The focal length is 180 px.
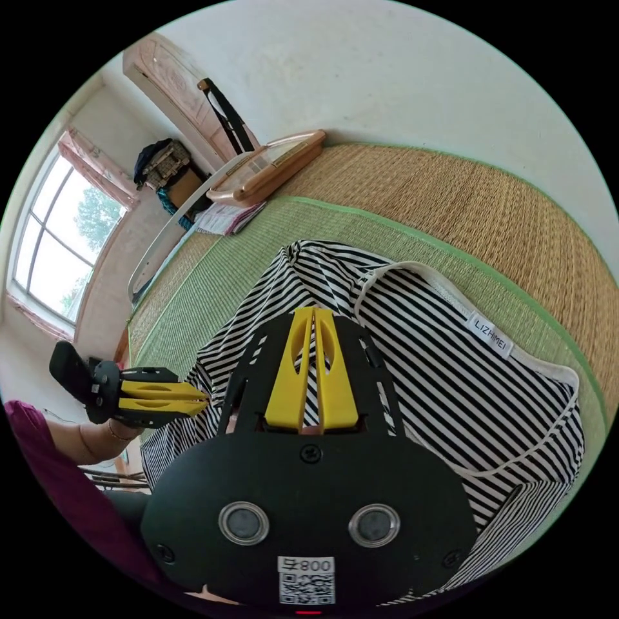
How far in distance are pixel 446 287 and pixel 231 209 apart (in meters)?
0.668

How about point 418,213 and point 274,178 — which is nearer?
point 418,213

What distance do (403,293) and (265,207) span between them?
1.561 feet

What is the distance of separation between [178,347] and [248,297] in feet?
0.893

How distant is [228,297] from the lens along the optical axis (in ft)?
1.261

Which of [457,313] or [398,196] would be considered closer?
[457,313]

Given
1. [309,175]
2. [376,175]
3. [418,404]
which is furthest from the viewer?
[309,175]

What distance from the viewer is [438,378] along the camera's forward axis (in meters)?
0.172

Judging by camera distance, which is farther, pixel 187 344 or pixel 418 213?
pixel 187 344

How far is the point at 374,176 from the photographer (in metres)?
0.346

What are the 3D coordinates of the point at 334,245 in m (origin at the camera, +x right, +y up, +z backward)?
(0.041, 0.119, -0.295)

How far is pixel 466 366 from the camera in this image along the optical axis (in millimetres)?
160

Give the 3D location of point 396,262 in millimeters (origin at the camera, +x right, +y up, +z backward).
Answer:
(117, 72, -228)

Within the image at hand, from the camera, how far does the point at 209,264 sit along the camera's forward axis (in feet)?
1.609

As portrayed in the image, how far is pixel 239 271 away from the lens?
1.327ft

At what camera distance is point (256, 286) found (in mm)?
351

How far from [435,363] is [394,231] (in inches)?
8.56

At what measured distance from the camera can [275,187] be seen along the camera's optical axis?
491 mm

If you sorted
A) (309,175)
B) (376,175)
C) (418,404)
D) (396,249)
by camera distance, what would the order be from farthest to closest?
(309,175) > (376,175) > (396,249) > (418,404)

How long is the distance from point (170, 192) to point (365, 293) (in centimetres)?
255.0

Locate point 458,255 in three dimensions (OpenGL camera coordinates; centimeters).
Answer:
(21.9, 8.9, -20.8)

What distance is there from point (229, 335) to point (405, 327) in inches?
11.76

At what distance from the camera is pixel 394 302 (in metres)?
0.225
